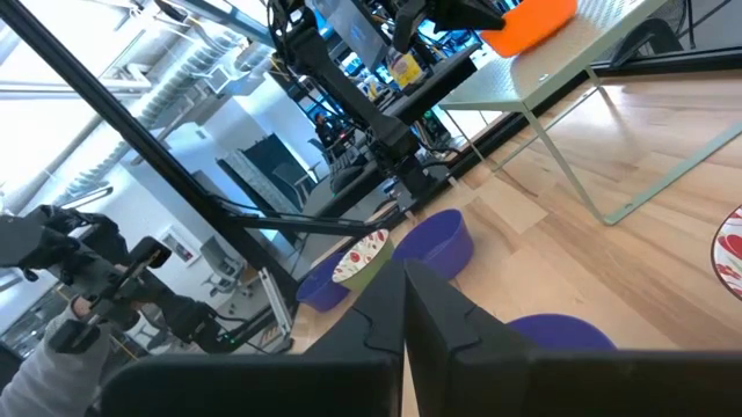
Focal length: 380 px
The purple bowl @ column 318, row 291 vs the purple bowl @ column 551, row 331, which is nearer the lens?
the purple bowl @ column 551, row 331
